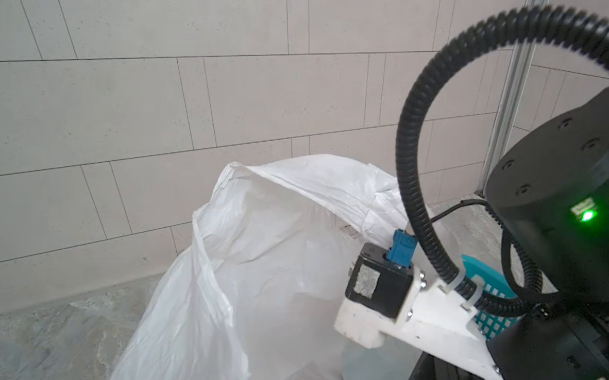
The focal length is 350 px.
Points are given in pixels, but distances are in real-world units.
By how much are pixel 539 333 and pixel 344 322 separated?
0.098 m

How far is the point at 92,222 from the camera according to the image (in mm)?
599

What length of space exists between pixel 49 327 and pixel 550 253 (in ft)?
2.103

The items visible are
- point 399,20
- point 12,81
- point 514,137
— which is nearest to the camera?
point 12,81

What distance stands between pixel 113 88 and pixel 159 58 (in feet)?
0.250

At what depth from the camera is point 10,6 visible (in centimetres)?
47.8

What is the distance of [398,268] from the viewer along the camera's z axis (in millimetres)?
171

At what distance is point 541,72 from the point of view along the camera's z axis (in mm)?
770

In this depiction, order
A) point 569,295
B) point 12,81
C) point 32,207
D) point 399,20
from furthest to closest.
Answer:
point 399,20
point 32,207
point 12,81
point 569,295

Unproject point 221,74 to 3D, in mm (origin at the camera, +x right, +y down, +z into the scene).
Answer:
(-127, -165, 590)

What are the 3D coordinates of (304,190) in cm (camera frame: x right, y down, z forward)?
(0.1, 0.1, 21.2)

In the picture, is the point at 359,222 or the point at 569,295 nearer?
the point at 569,295

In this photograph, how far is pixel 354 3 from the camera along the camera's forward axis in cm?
62.5

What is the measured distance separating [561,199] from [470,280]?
0.064m

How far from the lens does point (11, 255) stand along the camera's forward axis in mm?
571

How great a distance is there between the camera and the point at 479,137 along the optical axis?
862 mm

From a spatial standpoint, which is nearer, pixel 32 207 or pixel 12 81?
pixel 12 81

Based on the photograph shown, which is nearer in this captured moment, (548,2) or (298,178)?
(298,178)

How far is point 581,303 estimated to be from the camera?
0.467ft

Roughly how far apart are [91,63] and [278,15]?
0.271 metres

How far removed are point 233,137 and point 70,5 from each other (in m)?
0.250

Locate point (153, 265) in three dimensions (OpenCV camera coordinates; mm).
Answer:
(-273, 135, 662)

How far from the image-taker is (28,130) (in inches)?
20.76
